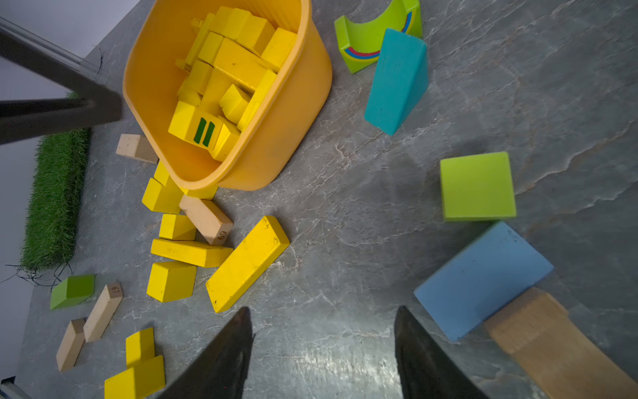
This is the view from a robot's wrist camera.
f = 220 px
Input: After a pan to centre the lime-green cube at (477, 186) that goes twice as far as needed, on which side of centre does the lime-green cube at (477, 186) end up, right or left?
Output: Left.
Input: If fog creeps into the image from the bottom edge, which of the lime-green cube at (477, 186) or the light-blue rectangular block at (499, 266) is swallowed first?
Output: The light-blue rectangular block.
